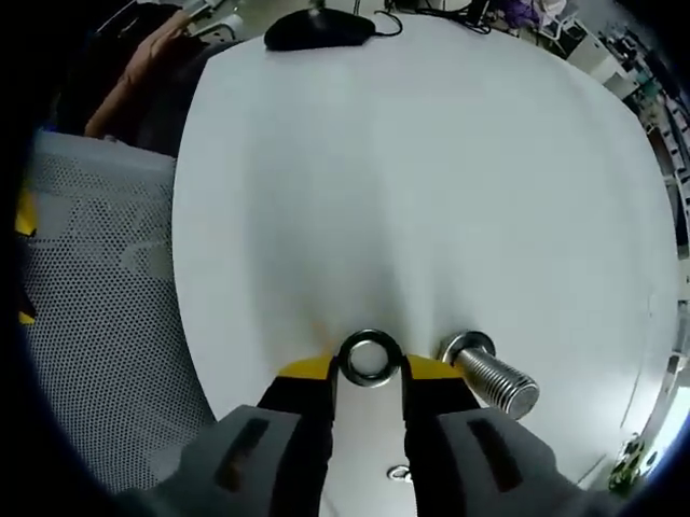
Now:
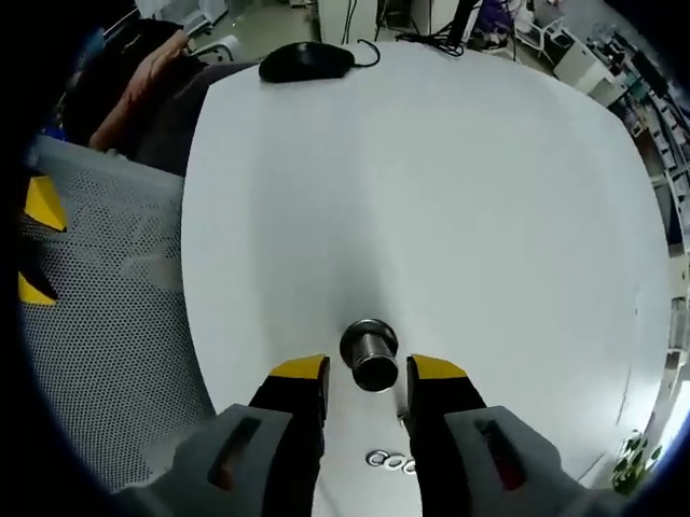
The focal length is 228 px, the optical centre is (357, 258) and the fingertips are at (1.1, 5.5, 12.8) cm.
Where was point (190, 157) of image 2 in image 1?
[183, 138]
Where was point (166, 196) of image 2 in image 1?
[160, 181]
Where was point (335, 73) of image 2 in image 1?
[353, 41]
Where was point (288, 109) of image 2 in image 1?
[298, 78]
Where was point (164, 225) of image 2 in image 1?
[160, 211]
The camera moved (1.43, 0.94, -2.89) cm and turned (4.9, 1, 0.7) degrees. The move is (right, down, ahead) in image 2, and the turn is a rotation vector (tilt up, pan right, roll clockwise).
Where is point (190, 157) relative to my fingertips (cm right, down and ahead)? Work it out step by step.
Same point in image 1: (183, 138)
Lens distortion: too large to triangulate
Depth ≈ 18.4 cm
Right of the camera ≈ -18.7 cm
Down from the camera ≈ -11.2 cm
Offset = (right, down, depth) - fingertips = (-18.7, -11.2, 18.4) - (1.1, 5.5, 12.8) = (-19.8, -16.7, 5.6) cm
Is that point where the fingertips would close? no
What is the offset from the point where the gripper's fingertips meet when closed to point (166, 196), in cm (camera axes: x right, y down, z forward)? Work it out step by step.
Same point in image 1: (160, 181)
Lens distortion: too large to triangulate
Depth ≈ 15.9 cm
Right of the camera ≈ -18.9 cm
Down from the camera ≈ -6.1 cm
Offset = (right, down, depth) - fingertips = (-18.9, -6.1, 15.9) - (1.1, 5.5, 12.8) = (-20.0, -11.6, 3.1) cm
Is that point where the fingertips would close? no
